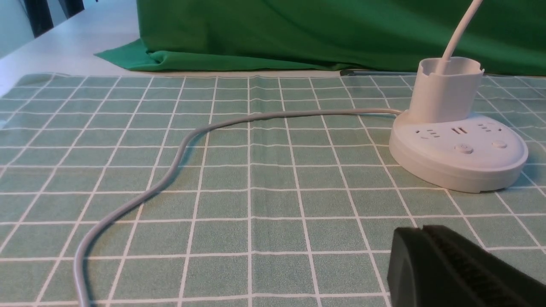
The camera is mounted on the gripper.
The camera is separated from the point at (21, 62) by 63 cm.
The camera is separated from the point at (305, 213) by 34 cm.
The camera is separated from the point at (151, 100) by 52 cm.
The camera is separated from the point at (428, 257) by 10 cm.
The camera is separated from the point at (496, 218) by 34 cm.
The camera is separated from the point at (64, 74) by 59 cm.
